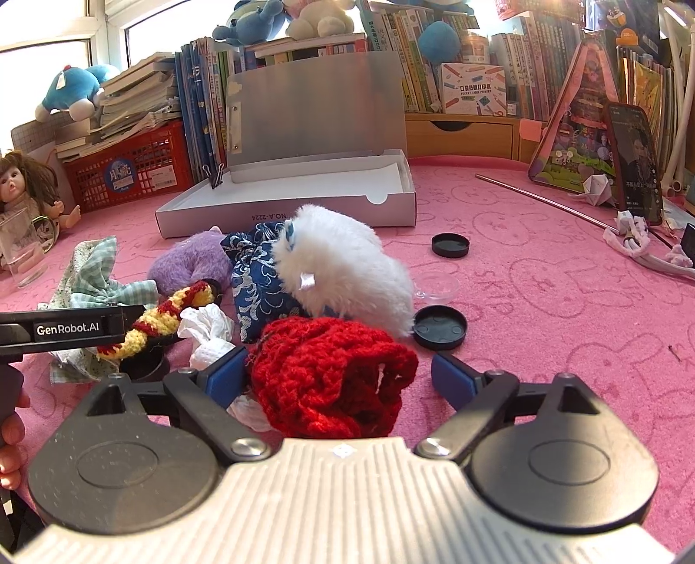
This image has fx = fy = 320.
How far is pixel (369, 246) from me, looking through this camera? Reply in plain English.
Pixel (369, 246) sits 160 millimeters from the camera.
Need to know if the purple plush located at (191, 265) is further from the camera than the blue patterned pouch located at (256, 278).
Yes
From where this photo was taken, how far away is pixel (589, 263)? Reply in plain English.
In camera coordinates, pixel (589, 263) has a depth of 226 millimeters.
